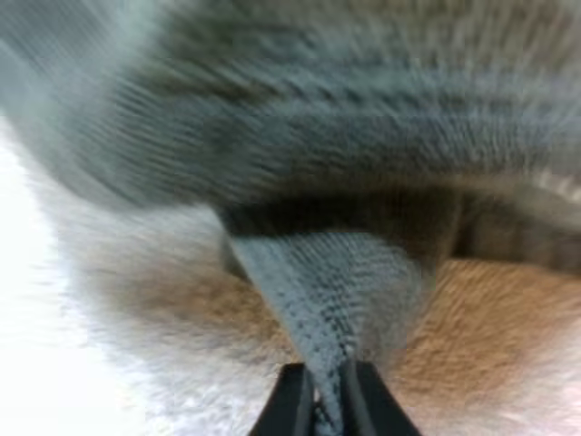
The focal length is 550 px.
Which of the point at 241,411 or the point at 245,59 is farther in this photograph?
the point at 241,411

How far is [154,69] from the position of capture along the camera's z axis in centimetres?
14.6

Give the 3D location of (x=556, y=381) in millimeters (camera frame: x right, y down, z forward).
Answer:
(96, 57, 206)

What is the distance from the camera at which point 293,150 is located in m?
0.15

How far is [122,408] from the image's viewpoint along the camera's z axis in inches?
8.21

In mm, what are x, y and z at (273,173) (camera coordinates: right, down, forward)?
(-7, -15, 155)

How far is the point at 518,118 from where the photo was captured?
0.500 ft

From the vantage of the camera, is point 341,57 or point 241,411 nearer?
point 341,57

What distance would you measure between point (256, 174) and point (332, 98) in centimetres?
3.0

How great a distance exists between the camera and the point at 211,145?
153 mm

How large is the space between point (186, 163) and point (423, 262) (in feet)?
0.24

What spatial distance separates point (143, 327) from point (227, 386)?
0.124 ft

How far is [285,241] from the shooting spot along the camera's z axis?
15.7 centimetres

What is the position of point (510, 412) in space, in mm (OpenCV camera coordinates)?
(79, 69, 207)

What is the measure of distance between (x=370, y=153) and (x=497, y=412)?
11.8 cm

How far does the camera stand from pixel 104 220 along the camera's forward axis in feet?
0.52

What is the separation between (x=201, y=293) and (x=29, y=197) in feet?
0.18

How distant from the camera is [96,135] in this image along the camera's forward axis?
0.15m

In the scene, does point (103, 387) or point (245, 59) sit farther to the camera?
point (103, 387)

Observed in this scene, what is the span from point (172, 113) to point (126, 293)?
0.195 ft

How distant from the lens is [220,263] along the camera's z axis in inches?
6.27
